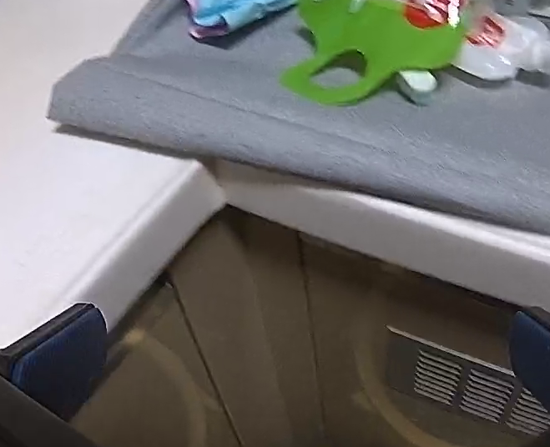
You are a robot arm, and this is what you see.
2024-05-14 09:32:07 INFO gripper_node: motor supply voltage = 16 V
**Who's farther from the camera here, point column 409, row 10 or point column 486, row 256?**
point column 409, row 10

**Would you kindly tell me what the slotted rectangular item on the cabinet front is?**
A vent grille

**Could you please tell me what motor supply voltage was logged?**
16 V

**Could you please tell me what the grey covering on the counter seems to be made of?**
Fabric

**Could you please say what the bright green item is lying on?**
A grey mat or cloth

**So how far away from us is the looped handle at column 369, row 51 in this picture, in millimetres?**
342 mm

